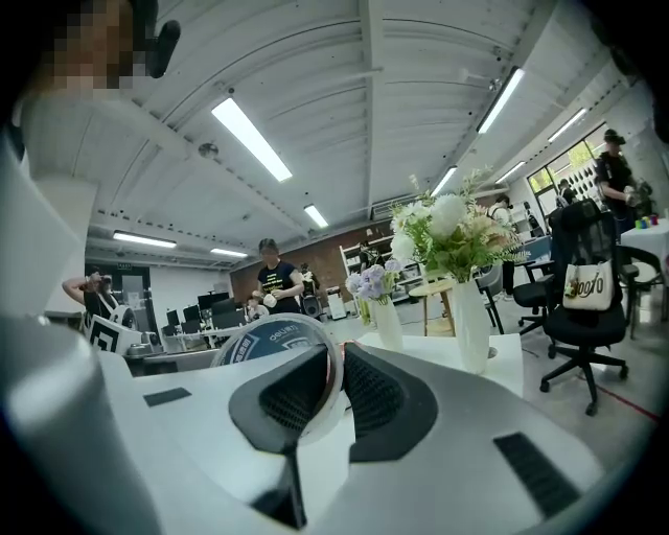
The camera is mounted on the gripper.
| the spot at pixel x=352, y=255 or the spot at pixel x=347, y=152 farther away | the spot at pixel x=352, y=255 |
| depth reading for the spot at pixel x=350, y=153 | 2.1 metres |
| depth to the spot at pixel x=438, y=333 | 1.5 metres |
| nearer to lens (the spot at pixel x=297, y=204 / the spot at pixel x=316, y=242) | the spot at pixel x=297, y=204 |
| the spot at pixel x=258, y=259 camera distance | 4.7 metres |
| estimated 3D distance, the spot at pixel x=297, y=204 to the spot at pixel x=347, y=152 | 1.6 metres |
